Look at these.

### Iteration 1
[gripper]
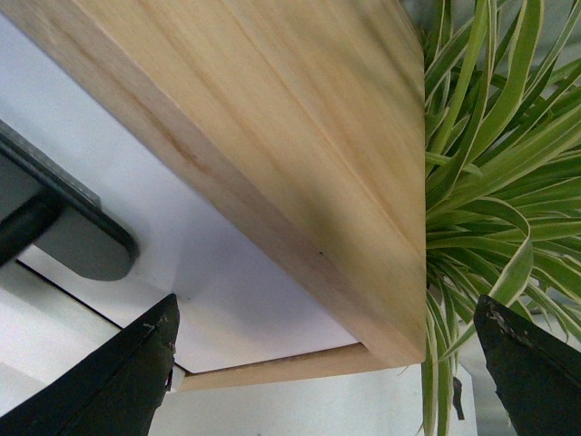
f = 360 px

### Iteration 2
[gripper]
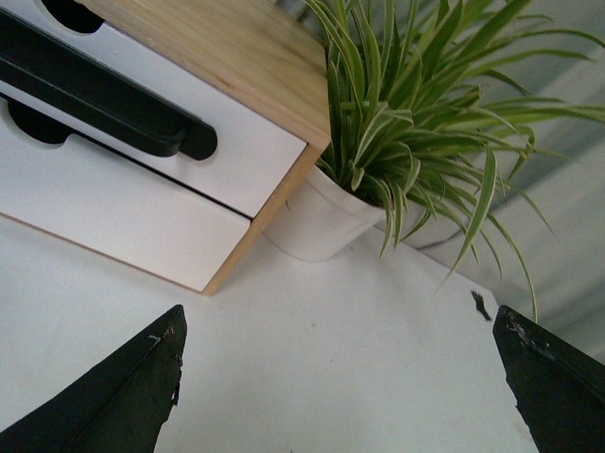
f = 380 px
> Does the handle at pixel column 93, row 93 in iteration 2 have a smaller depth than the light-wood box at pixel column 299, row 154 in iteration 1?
nope
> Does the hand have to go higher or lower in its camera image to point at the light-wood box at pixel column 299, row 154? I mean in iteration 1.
up
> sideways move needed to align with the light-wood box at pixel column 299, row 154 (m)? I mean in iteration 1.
left 0.006
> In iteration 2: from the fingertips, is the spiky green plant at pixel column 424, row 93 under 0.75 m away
yep
